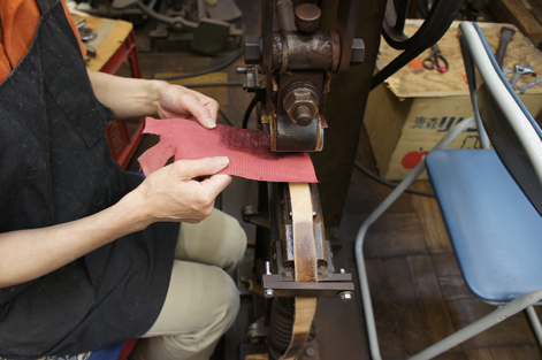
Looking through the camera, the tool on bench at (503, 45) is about 1.08 m away.
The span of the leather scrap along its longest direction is 0.23 m.
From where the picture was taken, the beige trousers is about 0.73 m away.
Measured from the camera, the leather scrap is 0.65 m away.
